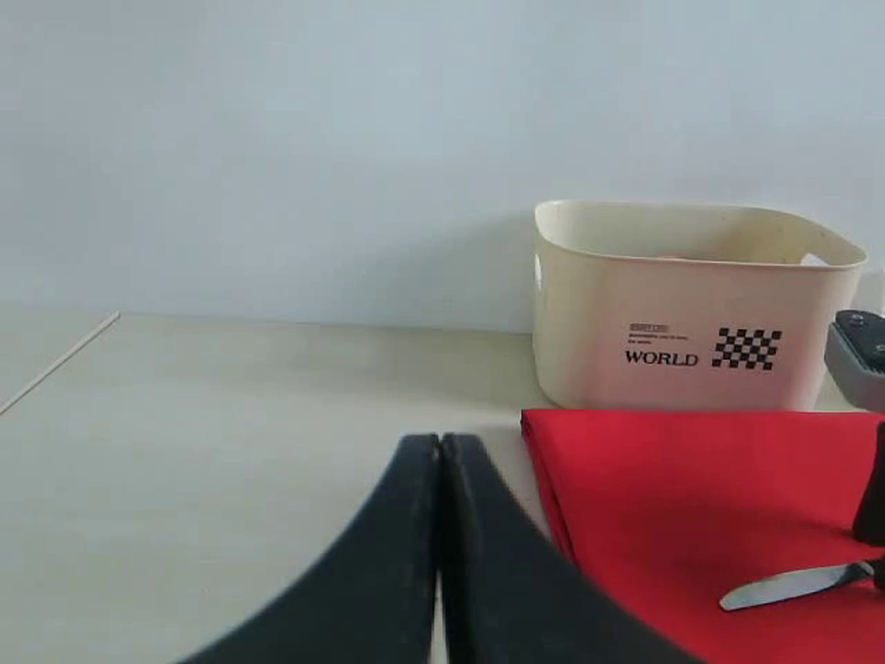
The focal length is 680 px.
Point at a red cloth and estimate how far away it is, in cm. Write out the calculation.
Position in the image: (678, 508)
Endpoints: (553, 536), (849, 536)
Span in the image = 849 - 553 = 296 px
Real span ≈ 17.7 cm
Depth = focal length * real span / span in the image = 680 * 17.7 / 296 = 40.7 cm
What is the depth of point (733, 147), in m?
0.609
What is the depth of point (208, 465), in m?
0.478
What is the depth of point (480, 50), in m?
0.585
